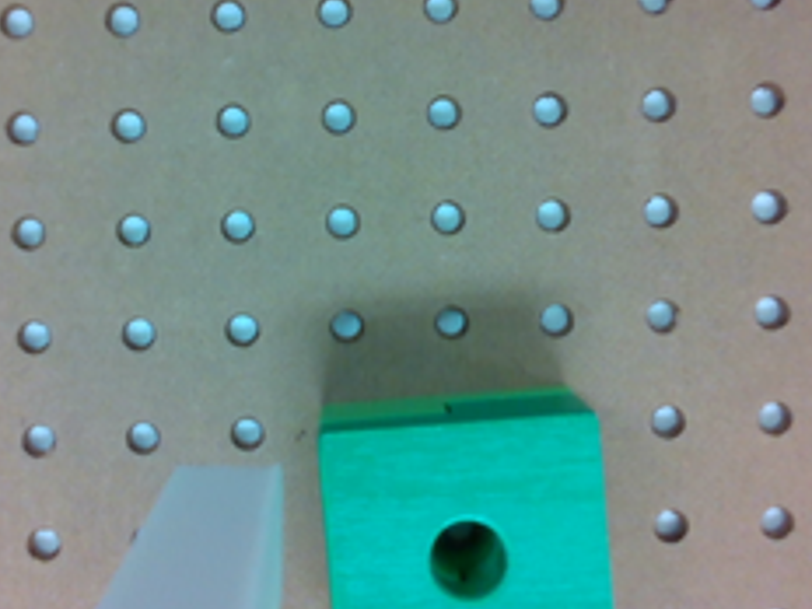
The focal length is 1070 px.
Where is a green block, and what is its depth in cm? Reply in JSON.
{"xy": [474, 547], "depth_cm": 24.7}
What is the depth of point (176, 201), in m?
0.258
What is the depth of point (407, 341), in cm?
25.8
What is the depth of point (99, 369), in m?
0.260
